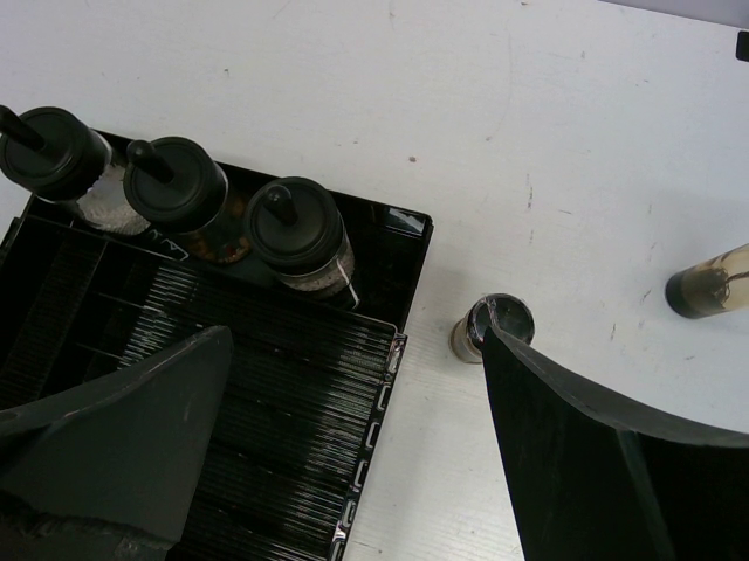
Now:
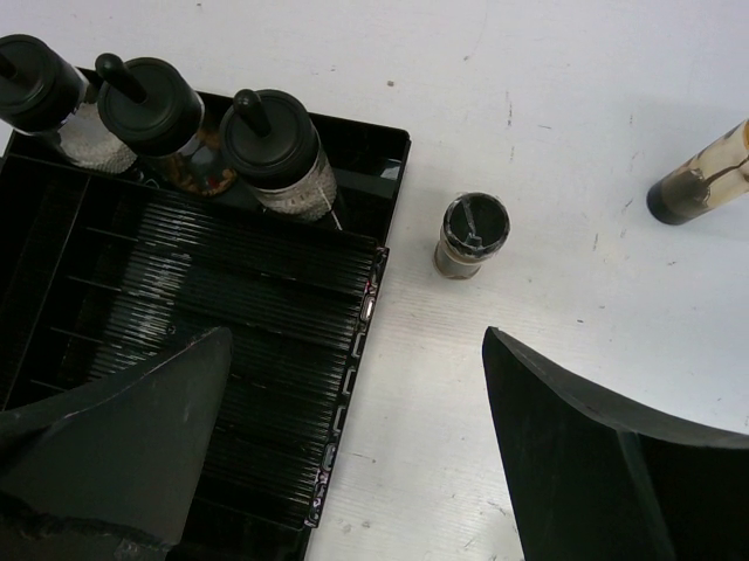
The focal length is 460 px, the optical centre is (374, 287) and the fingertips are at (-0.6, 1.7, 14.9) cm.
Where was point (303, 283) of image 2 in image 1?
[317, 364]
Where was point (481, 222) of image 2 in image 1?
[506, 324]
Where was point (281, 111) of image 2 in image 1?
[308, 201]
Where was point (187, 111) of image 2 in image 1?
[213, 191]
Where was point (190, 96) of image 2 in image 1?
[216, 176]
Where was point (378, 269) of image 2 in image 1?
[396, 355]
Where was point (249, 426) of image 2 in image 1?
[254, 507]
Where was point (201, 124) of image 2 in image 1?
[225, 201]
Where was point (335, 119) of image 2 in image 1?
[357, 198]
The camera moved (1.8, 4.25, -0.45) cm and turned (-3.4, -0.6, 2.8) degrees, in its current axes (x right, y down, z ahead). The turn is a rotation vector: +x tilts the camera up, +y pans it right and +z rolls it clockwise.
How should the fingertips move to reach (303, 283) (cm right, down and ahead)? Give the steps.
In image 1: (317, 364)
Lens distortion: small
Without the rotation = (317, 364) rotated by (3.4, 0.6, -2.8) degrees = (325, 339)
Disparity in y = 339 - 283 = 56 px
Pixels from centre = 339 - 287 = 52 px
Depth = (focal length * move down - pixels from centre * move ahead) / disparity = (460 * 4.25 - 52 * (-0.45)) / 56 = (1955 - (-23.4)) / 56 = 1978.4 / 56 = 35.3 cm
Right of the camera = (x - centre x) * depth / focal length = (303 - 374) * 35.3 / 460 = -5.4 cm
Down from the camera = (y - centre y) * depth / focal length = (283 - 287) * 35.3 / 460 = -0.3 cm
From the fingertips = (right, down, depth) - fingertips = (-5.4, -0.3, 35.3) - (-0.6, 1.7, 14.9) = (-4.8, -2.0, 20.4) cm
Between the fingers? no
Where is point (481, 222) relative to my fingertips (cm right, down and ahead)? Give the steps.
In image 1: (506, 324)
Lens distortion: small
Without the rotation = (506, 324) rotated by (3.4, 0.6, -2.8) degrees = (512, 290)
Disparity in y = 290 - 222 = 68 px
Pixels from centre = 290 - 287 = 3 px
Depth = (focal length * move down - pixels from centre * move ahead) / disparity = (460 * 4.25 - 3 * (-0.45)) / 68 = (1955 - (-1.35)) / 68 = 1956.35 / 68 = 28.8 cm
Right of the camera = (x - centre x) * depth / focal length = (481 - 374) * 28.8 / 460 = 6.7 cm
Down from the camera = (y - centre y) * depth / focal length = (222 - 287) * 28.8 / 460 = -4.1 cm
From the fingertips = (right, down, depth) - fingertips = (6.7, -4.1, 28.8) - (-0.6, 1.7, 14.9) = (7.3, -5.8, 13.9) cm
Between the fingers? no
